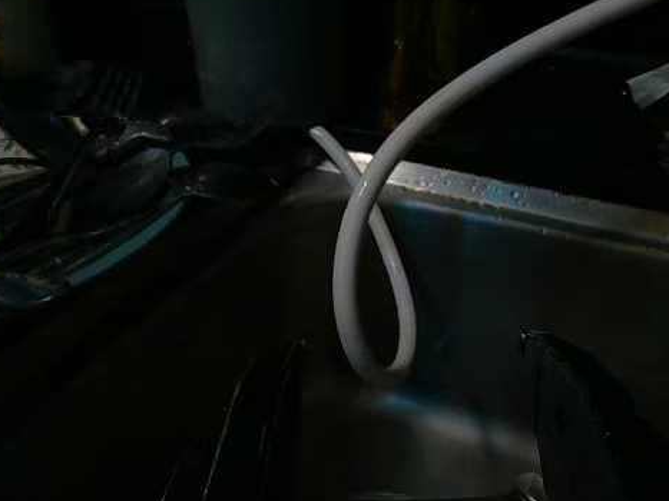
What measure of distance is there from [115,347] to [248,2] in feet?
0.751

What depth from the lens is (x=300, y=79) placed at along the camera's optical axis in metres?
0.405

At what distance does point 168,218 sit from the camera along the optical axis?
26.7 centimetres

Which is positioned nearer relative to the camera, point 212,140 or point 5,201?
point 5,201

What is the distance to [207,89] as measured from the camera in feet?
1.404

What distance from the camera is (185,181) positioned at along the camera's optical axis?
0.969 feet

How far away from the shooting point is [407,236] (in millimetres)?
414

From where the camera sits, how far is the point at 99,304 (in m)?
0.282

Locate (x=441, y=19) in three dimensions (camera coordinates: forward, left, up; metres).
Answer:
(0.379, -0.071, 0.151)

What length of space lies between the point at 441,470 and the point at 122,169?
322 mm

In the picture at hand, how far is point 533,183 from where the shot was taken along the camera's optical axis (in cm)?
38.9

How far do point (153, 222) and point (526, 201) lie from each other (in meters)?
0.243

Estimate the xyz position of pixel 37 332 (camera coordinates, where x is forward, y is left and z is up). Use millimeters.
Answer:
(259, 128, -36)

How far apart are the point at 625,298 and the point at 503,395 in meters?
0.129

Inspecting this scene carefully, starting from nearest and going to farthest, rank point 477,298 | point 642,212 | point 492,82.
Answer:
point 492,82 → point 642,212 → point 477,298

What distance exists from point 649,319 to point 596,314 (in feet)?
0.110

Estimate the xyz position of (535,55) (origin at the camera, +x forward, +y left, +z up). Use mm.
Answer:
(262, -92, 90)

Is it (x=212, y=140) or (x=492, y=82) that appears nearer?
(x=492, y=82)

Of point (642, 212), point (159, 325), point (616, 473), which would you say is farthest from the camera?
point (642, 212)

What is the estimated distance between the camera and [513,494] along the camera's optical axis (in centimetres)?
43.0

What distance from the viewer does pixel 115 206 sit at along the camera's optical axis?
0.281m

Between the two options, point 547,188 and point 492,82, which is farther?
point 547,188
